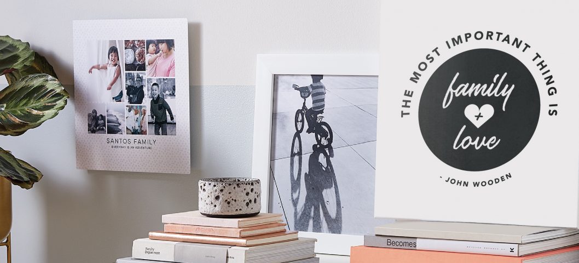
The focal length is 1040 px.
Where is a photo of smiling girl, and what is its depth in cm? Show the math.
Position in the image: (106, 72)
Endpoints: (103, 41), (108, 102)
Span in the image = sqrt((108 - 103)^2 + (102 - 41)^2) = 61 px
Actual span ≈ 11.3 cm
Distance = focal length * actual span / span in the image = 1040 * 11.3 / 61 = 192.7 cm
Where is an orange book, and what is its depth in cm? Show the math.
Position in the image: (226, 240)
Endpoints: (149, 238), (297, 238)
Span in the image = 297 - 149 = 148 px
Actual span ≈ 22.1 cm
Distance = focal length * actual span / span in the image = 1040 * 22.1 / 148 = 155.3 cm
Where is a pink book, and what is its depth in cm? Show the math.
Position in the image: (226, 230)
Endpoints: (164, 229), (285, 230)
Span in the image = sqrt((285 - 164)^2 + (230 - 229)^2) = 121 px
Actual span ≈ 17.9 cm
Distance = focal length * actual span / span in the image = 1040 * 17.9 / 121 = 153.9 cm
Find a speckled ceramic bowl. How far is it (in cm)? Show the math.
Position in the image: (230, 197)
Endpoints: (199, 197), (260, 197)
Span in the image = 260 - 199 = 61 px
Actual span ≈ 9.2 cm
Distance = focal length * actual span / span in the image = 1040 * 9.2 / 61 = 156.9 cm
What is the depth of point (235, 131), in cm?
185.0
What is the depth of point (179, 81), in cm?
186.6
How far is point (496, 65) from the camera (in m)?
1.460
